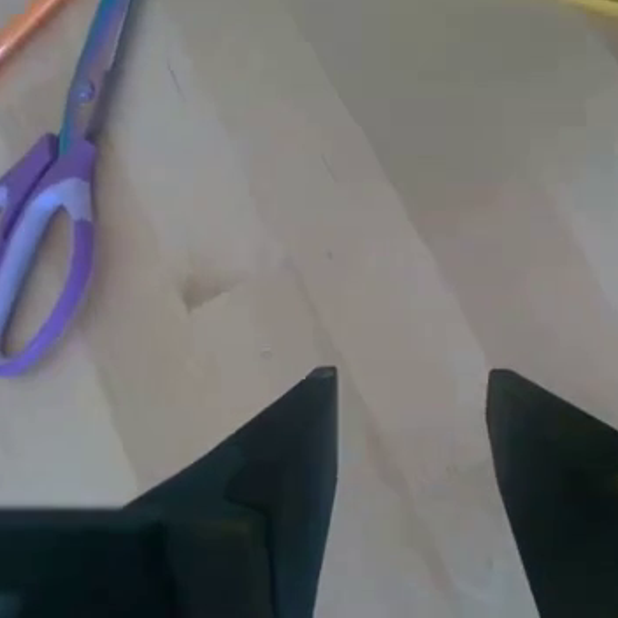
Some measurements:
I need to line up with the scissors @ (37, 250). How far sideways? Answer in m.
Left 0.148 m

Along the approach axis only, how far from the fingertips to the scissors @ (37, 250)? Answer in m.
About 0.137 m

